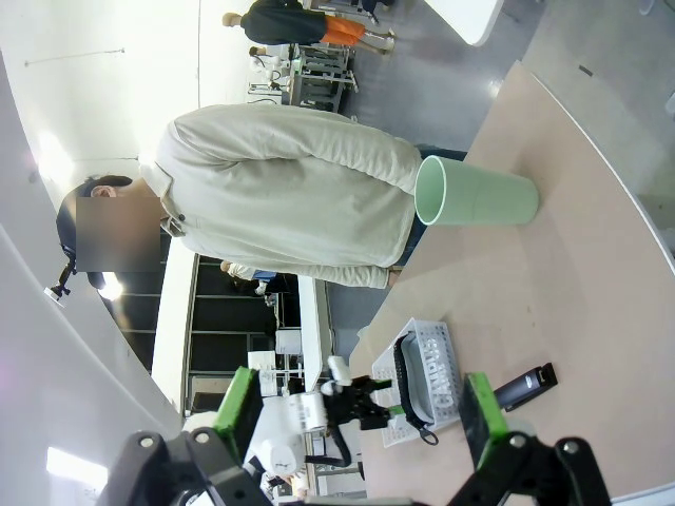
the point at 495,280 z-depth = 57.1 centimeters
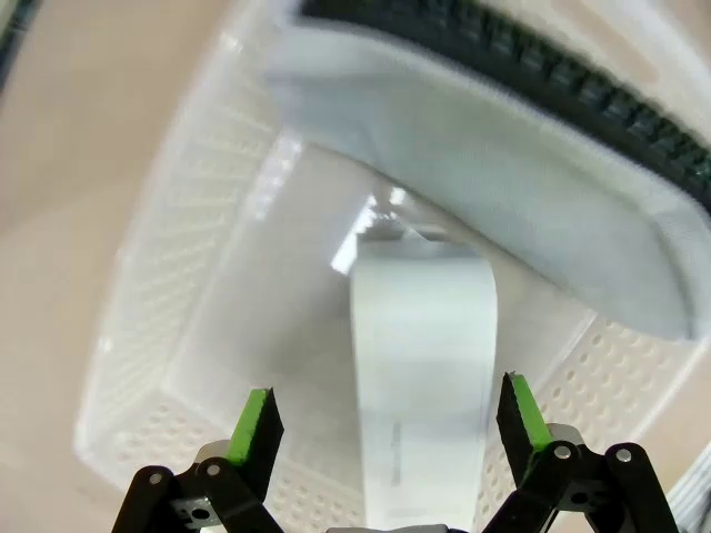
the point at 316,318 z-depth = 20.3 centimeters
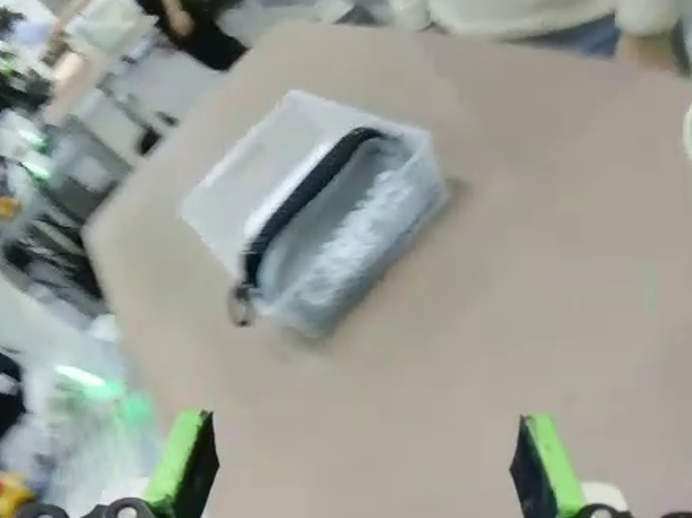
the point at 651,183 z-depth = 41.9 centimeters
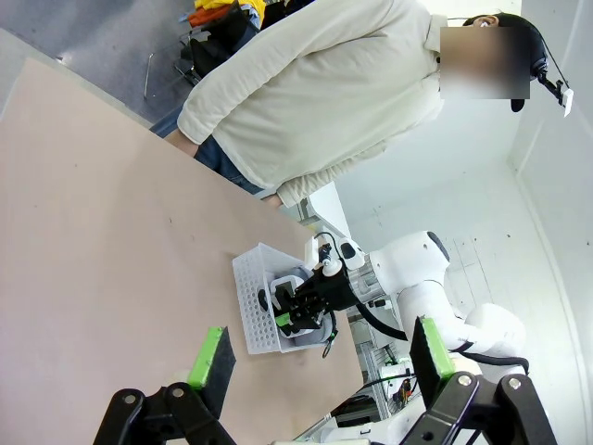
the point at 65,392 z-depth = 26.0 centimeters
